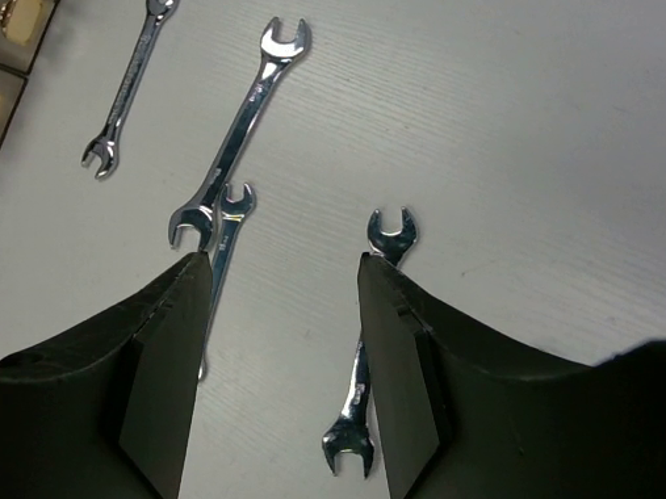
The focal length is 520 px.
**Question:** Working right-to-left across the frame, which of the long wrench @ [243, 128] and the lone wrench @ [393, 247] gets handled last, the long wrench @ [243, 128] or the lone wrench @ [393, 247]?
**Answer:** the long wrench

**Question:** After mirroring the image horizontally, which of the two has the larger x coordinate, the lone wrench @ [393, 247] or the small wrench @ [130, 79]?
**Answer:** the small wrench

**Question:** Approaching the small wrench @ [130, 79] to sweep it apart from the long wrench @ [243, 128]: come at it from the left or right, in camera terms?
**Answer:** right

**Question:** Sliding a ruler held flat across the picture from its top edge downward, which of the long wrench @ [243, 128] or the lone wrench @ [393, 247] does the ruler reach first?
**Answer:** the long wrench

